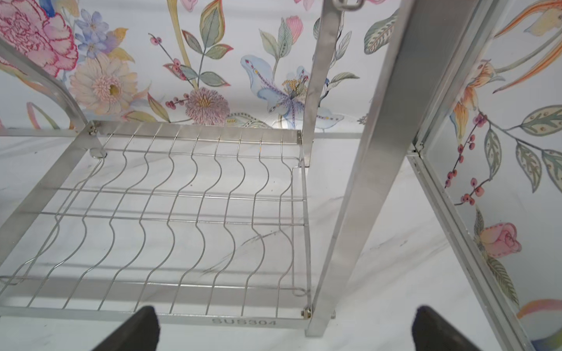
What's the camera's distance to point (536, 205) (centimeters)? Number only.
34.3
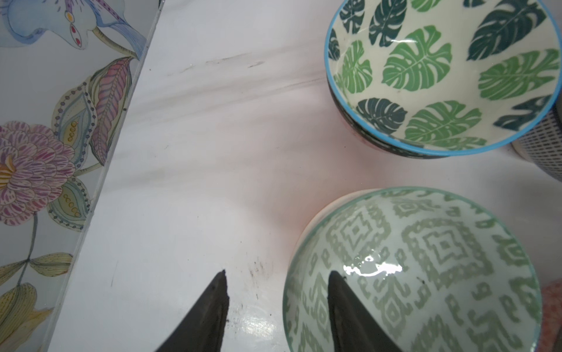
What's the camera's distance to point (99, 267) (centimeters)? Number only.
18.7
